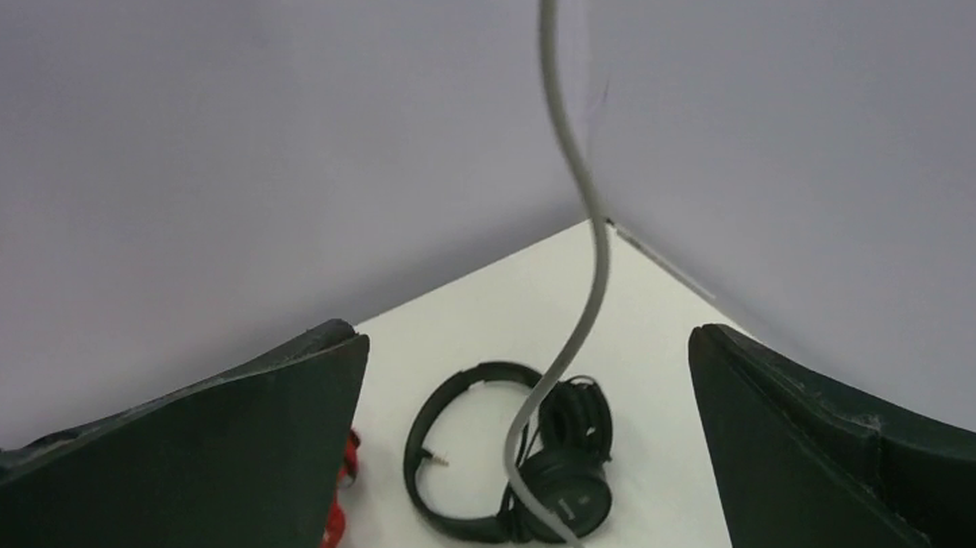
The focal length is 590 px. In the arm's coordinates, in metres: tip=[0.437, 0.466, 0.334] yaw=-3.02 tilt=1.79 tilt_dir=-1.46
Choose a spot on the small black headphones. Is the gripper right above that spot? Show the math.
Small black headphones: at (563, 482)
Spot straight below the gripper: below the image
Gap right in the image ≈ 0.010 m
Gap up in the image ≈ 0.117 m
Image right, in the arm's axes = (cos(yaw), sin(yaw)) = (cos(-3.02), sin(-3.02)) = (-0.993, -0.121)
Image up, in the arm's axes = (-sin(yaw), cos(yaw)) = (0.121, -0.993)
Move = gap right · image right + gap up · image up = 0.010 · (-0.993, -0.121) + 0.117 · (0.121, -0.993) = (0.004, -0.117) m
New position = tip + move = (0.437, 0.466) + (0.004, -0.117) = (0.441, 0.349) m
Length of the move = √(0.004² + (-0.117)²) = 0.117 m
Lined up (within 0.02 m)? 0.117 ≥ 0.02, so no
